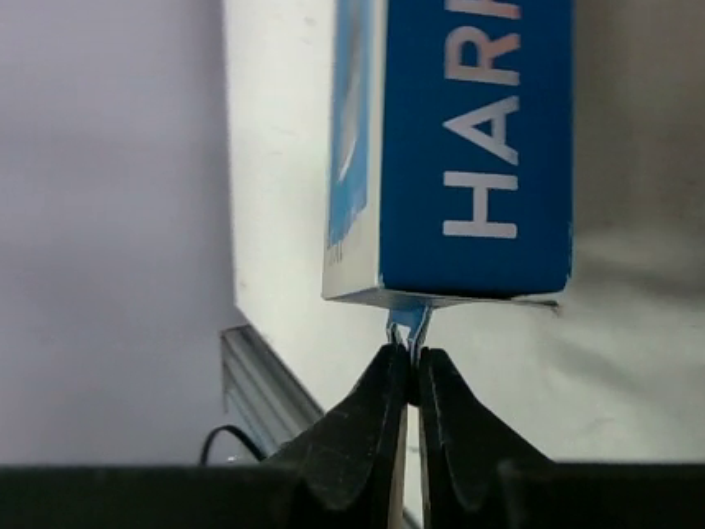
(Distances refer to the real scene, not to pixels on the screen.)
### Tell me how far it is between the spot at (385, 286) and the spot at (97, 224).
51.4cm.

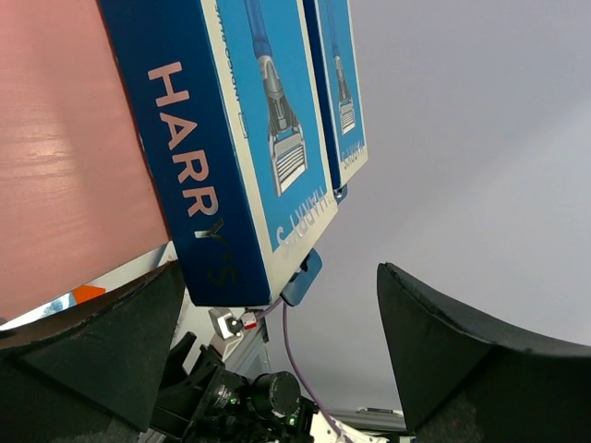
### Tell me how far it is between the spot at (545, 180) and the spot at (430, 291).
67.8cm.

